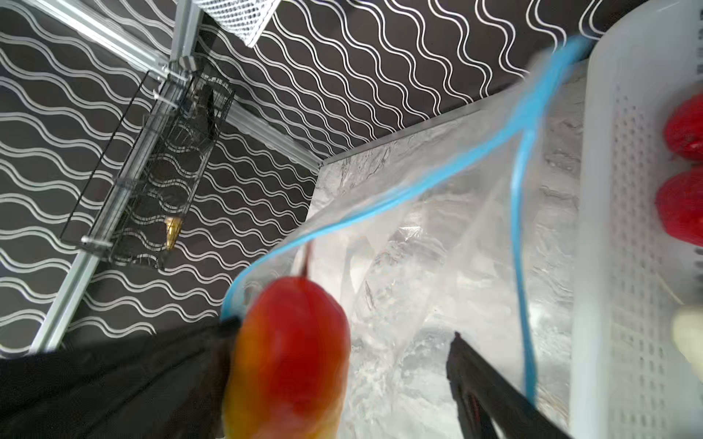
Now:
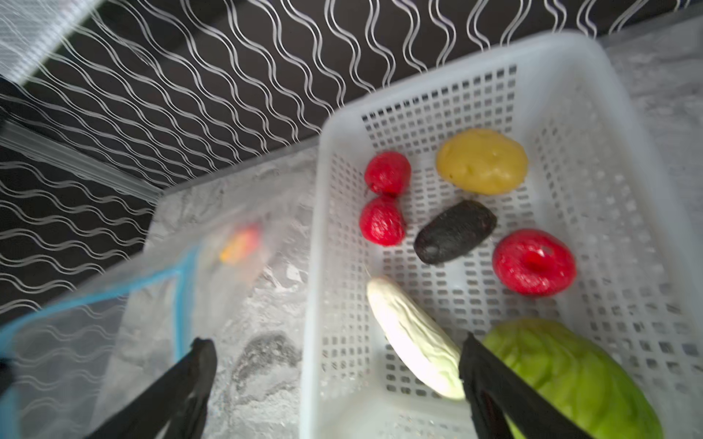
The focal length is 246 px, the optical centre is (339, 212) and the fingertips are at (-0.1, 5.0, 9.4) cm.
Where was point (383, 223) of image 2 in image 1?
out of view
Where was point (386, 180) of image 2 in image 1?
out of view
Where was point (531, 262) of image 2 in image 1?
out of view
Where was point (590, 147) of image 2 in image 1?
out of view
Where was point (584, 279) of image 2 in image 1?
out of view
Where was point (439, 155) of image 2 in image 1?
out of view
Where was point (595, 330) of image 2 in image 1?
out of view
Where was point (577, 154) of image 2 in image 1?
out of view
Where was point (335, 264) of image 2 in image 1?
[619, 269]
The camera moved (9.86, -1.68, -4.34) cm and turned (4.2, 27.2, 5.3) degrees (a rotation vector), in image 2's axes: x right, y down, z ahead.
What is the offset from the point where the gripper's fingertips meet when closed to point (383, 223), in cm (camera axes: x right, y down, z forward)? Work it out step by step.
Match in image 1: out of view, so can't triangulate
Estimated depth: about 28.4 cm
Right of the camera: about 5.1 cm
Down from the camera: about 1.1 cm
Offset = (right, down, depth) - fingertips = (5.1, 1.1, 28.4) - (-0.1, 5.0, 9.4) = (5.2, -3.9, 19.0) cm
Between the fingers? no
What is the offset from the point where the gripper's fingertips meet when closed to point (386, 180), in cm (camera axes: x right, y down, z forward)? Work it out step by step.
Match in image 1: out of view, so can't triangulate
Estimated depth: about 30.5 cm
Right of the camera: about 5.9 cm
Down from the camera: about -3.8 cm
Offset = (right, down, depth) - fingertips = (5.9, -3.8, 30.5) - (-0.1, 5.0, 9.4) = (6.0, -8.8, 21.1) cm
Between the fingers? no
